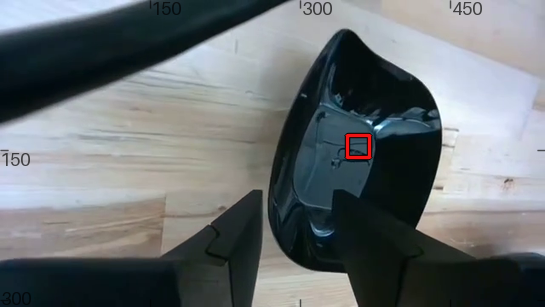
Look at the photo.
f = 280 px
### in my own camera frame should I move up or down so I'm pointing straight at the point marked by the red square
up

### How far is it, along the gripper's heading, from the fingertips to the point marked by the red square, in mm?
approximately 17mm

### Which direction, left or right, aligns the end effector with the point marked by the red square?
right

